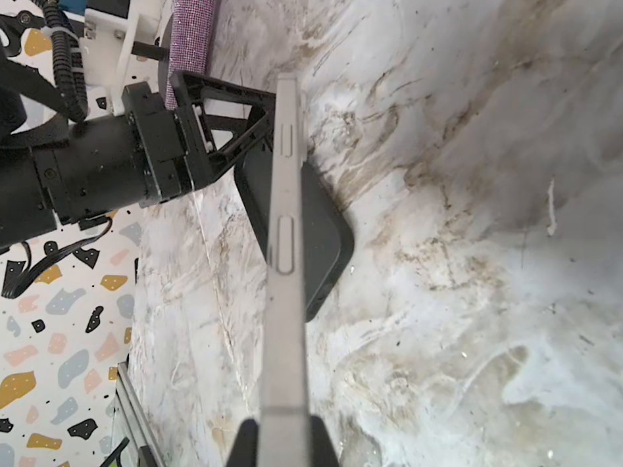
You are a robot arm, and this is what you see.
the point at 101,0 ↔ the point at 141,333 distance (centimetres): 47
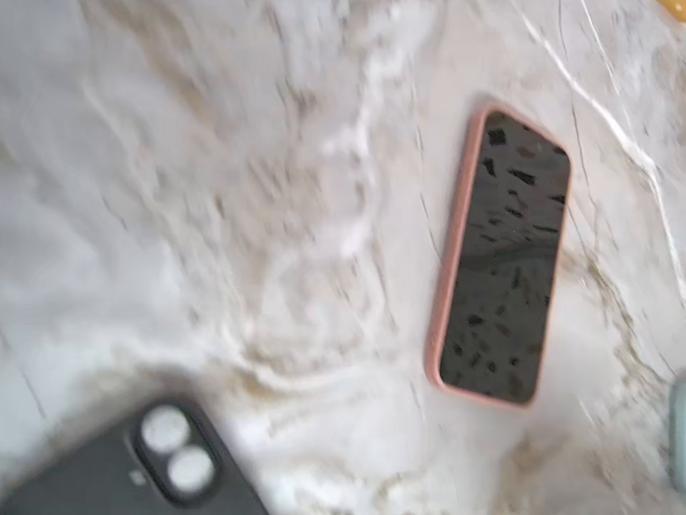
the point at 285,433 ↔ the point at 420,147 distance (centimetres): 15
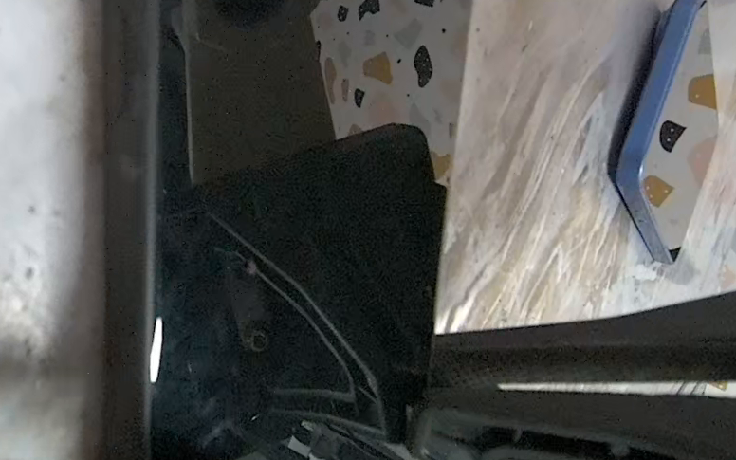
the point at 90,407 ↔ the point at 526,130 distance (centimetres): 15
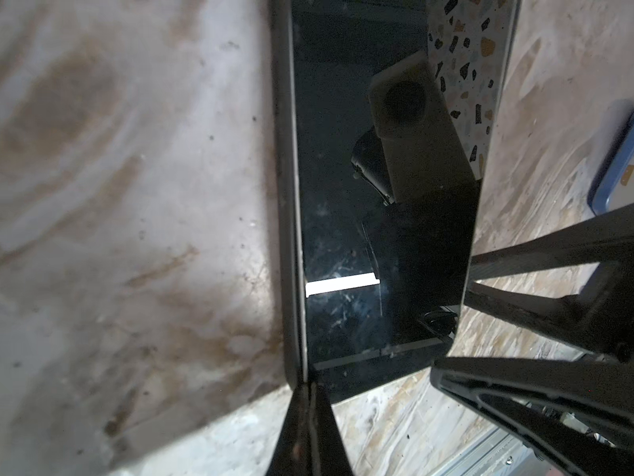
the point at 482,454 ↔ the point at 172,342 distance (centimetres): 31
